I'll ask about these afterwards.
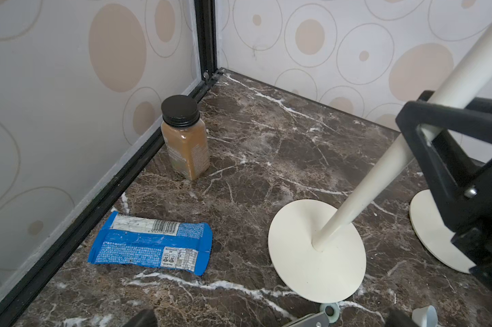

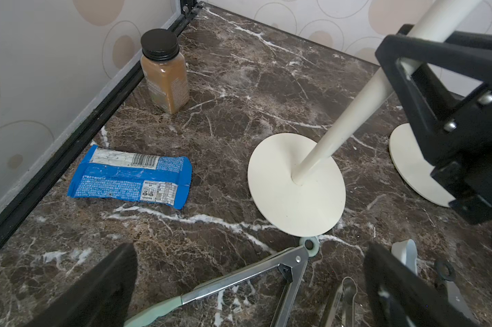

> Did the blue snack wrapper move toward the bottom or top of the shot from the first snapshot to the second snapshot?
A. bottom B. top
B
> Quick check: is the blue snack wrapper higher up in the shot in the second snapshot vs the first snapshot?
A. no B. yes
B
